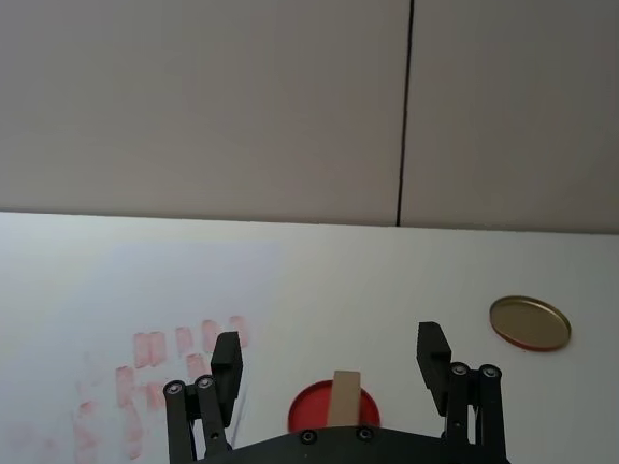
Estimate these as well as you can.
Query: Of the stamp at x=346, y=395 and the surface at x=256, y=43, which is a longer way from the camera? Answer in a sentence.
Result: For the stamp at x=346, y=395 versus the surface at x=256, y=43, the deeper object is the surface at x=256, y=43.
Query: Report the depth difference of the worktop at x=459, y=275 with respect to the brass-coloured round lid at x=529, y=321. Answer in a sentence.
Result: In this image, the worktop at x=459, y=275 is behind the brass-coloured round lid at x=529, y=321 by roughly 6.3 cm.
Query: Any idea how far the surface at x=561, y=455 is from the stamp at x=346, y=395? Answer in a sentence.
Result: From the surface at x=561, y=455 to the stamp at x=346, y=395 it is 15.2 cm.
